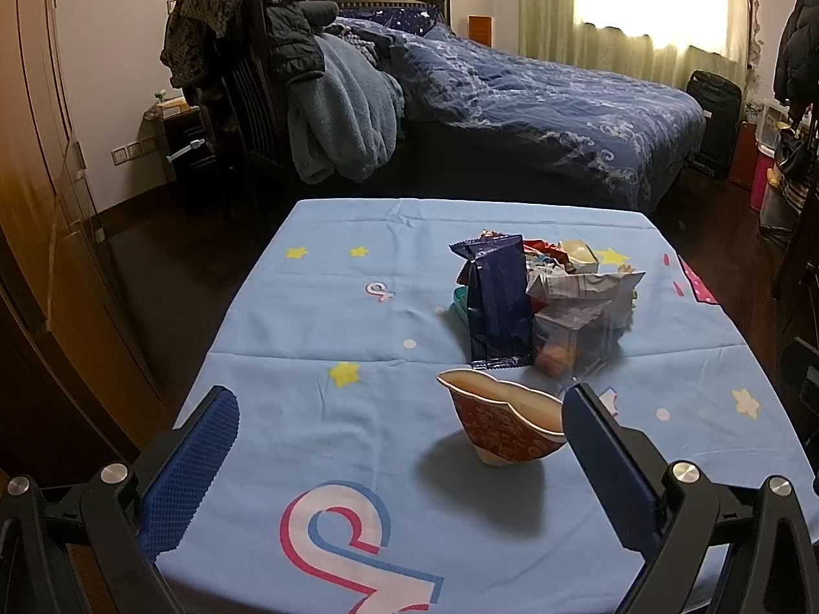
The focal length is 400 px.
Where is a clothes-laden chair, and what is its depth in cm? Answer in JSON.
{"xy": [274, 88], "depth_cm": 77.7}
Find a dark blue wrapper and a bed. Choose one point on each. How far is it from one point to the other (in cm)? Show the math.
Dark blue wrapper: pixel (498, 302), depth ≈ 33.6 cm
Bed: pixel (533, 121), depth ≈ 82.6 cm
Offset across the image ≈ 43.8 cm
Depth offset = 82.6 - 33.6 = 49.0 cm
Distance = √(offset across the image² + depth offset²) = √(43.8² + 49.0²) = 65.7 cm
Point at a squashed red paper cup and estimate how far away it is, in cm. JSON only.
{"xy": [504, 423], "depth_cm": 22.6}
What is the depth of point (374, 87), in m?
0.899
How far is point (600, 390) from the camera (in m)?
0.295
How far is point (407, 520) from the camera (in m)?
0.220
